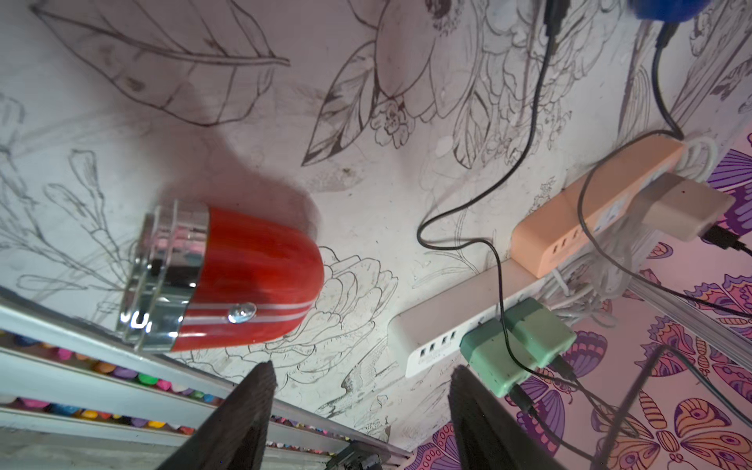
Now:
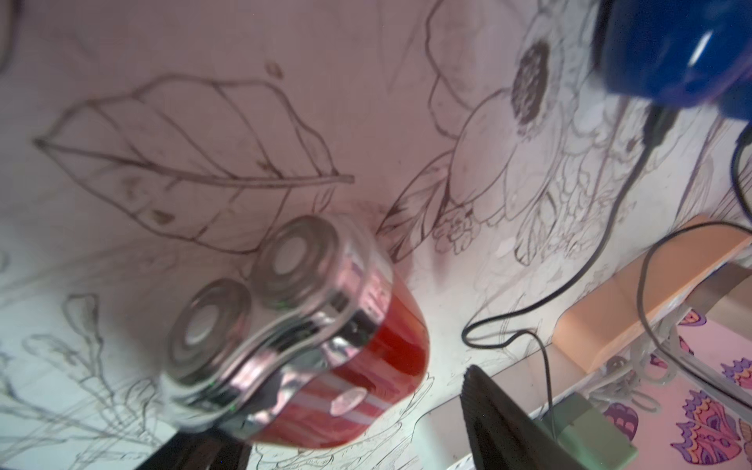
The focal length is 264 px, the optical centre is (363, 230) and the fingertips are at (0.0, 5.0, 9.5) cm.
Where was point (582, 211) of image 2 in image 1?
[515, 116]
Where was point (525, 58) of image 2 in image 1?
out of view
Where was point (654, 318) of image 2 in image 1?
[597, 226]
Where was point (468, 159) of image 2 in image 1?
[390, 50]
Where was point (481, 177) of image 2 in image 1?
[406, 70]
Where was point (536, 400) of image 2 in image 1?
[491, 300]
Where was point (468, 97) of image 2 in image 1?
out of view
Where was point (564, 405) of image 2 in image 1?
[518, 307]
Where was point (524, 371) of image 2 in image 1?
[483, 280]
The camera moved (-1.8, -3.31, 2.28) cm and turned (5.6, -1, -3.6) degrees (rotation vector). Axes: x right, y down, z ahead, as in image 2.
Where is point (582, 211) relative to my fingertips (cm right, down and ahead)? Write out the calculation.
Match in image 1: (515, 116)
Lens distortion: small
Without the rotation = (515, 116) rotated by (-5.6, 1, 3.6) degrees = (522, 154)
Shift in x = 522 - 582 = -60 px
Pixels from centre = 522 - 363 = 159 px
Depth = (focal length · move right - pixels from centre · move ahead) / shift = (264 · (-1.8) - 159 · 2.28) / (-60) = (-475.2 - 362.52) / (-60) = -837.72 / (-60) = 14.0 cm
Right of the camera = (x - centre x) · depth / focal length = (582 - 363) · 14.0 / 264 = 11.6 cm
Down from the camera = (y - centre y) · depth / focal length = (211 - 230) · 14.0 / 264 = -1.0 cm
Offset = (right, down, depth) - fingertips = (11.6, -1.0, 14.0) - (0.0, 5.0, 9.5) = (11.6, -6.0, 4.5) cm
Would closing now pinch that exact spot? no
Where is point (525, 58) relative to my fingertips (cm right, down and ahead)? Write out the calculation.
Match in image 1: out of view, so can't triangulate
Depth by eye ≈ 7.7 cm
Right of the camera ≈ 4.8 cm
Down from the camera ≈ -4.7 cm
Offset = (right, down, depth) - fingertips = (4.8, -4.7, 7.7) - (0.0, 5.0, 9.5) = (4.8, -9.7, -1.8) cm
Would closing now pinch that exact spot? no
